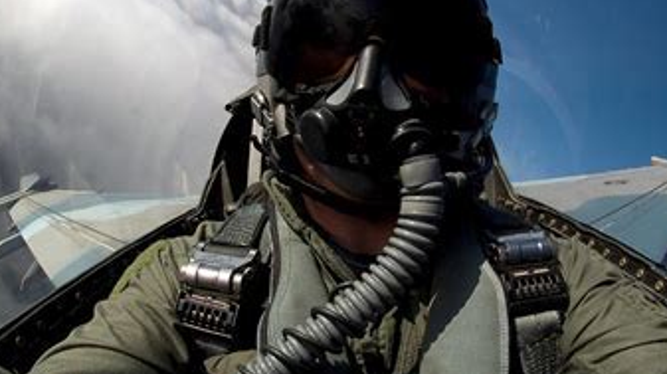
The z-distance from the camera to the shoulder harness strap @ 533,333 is 656 millimetres.
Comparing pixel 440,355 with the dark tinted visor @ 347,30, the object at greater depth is the dark tinted visor @ 347,30.
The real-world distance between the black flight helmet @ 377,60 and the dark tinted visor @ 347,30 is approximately 53 millimetres.
